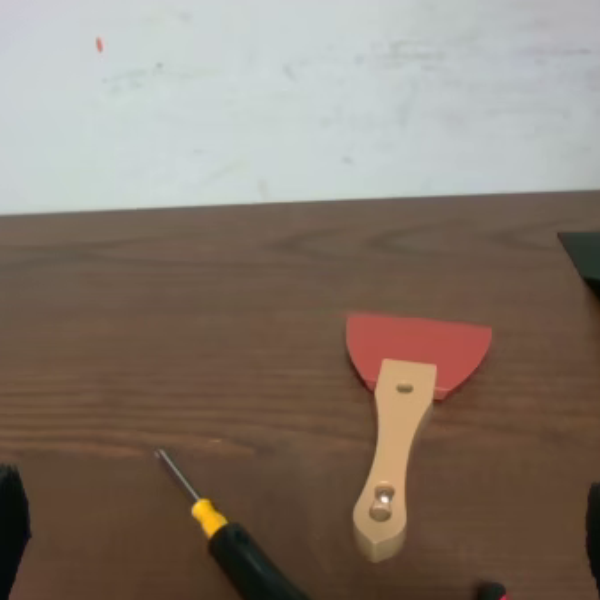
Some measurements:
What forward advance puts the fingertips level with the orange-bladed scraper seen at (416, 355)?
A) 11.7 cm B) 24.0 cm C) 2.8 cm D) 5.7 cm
B
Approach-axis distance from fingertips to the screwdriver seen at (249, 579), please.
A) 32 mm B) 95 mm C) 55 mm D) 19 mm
B
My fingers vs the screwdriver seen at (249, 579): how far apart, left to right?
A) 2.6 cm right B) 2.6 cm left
B
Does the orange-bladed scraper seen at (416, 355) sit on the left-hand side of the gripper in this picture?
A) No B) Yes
A
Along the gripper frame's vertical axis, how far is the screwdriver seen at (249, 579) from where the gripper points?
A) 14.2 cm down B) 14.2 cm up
A
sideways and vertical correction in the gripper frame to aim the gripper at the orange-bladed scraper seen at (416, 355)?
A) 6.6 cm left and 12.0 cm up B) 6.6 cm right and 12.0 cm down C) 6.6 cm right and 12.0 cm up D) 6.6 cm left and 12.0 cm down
B
